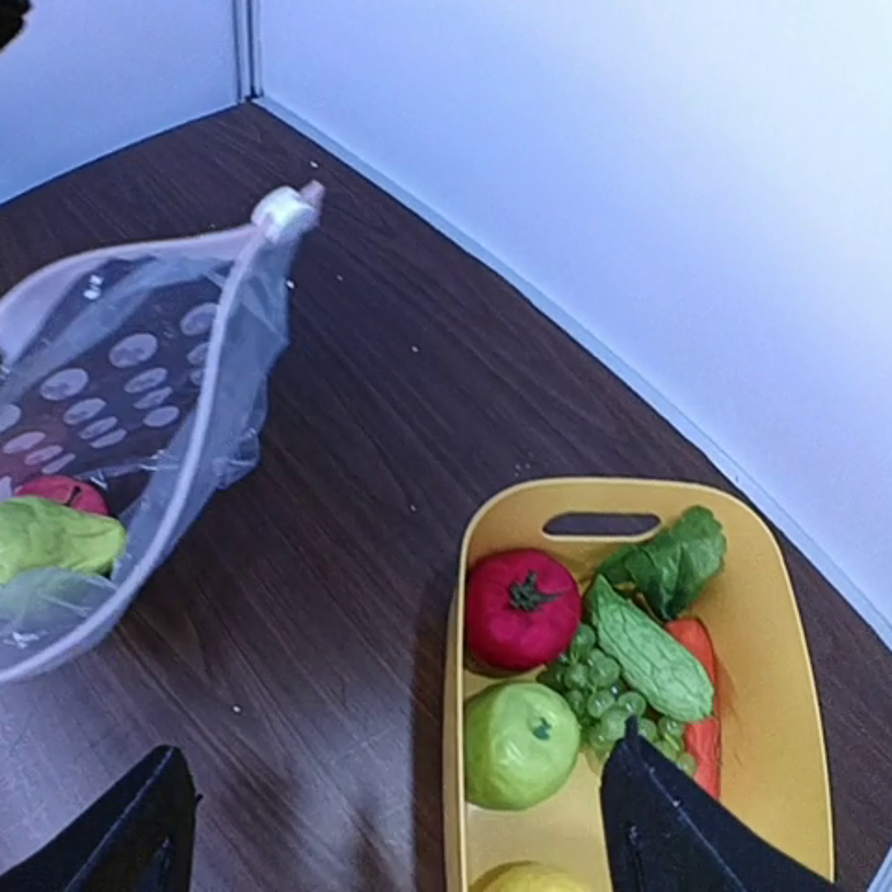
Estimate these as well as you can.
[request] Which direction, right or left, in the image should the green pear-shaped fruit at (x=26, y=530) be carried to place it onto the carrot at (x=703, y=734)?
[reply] right
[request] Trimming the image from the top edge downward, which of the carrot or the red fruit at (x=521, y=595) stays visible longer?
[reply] the carrot
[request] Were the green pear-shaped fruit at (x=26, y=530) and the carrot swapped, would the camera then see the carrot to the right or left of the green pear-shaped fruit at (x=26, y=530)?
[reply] left
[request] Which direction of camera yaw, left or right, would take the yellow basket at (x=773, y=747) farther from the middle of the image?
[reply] left
